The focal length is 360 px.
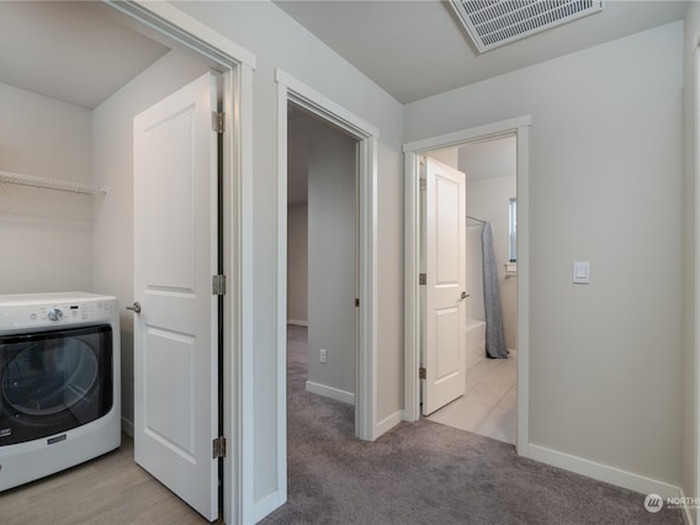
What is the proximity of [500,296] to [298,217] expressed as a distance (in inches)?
155

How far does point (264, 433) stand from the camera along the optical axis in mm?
1658

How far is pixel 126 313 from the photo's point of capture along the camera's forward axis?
95.9 inches

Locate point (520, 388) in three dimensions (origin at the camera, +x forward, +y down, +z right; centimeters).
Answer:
(224, 77, 104)

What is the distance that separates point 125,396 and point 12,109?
211 centimetres

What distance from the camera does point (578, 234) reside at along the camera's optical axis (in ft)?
6.83

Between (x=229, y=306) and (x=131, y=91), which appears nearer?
(x=229, y=306)

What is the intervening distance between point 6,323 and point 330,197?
7.30 ft

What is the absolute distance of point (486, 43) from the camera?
1992mm

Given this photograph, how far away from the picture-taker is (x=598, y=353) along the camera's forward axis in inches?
79.9

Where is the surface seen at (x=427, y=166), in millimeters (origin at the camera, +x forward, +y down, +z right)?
(2787, -735, 589)

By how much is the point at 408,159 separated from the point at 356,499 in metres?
2.19

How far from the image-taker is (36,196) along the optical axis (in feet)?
8.20

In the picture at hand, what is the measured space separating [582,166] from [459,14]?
107 cm

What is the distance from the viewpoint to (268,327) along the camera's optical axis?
5.54ft

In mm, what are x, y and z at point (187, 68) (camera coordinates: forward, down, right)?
(1984, -1081, -904)

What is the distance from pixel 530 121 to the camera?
2219 millimetres

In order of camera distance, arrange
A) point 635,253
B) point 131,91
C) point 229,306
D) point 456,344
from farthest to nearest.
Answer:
point 456,344, point 131,91, point 635,253, point 229,306

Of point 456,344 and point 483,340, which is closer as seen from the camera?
point 456,344

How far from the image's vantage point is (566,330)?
6.95 feet

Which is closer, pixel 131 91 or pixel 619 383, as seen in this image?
pixel 619 383

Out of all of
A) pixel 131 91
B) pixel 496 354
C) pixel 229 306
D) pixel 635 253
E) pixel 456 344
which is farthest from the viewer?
pixel 496 354

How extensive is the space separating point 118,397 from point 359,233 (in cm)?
182
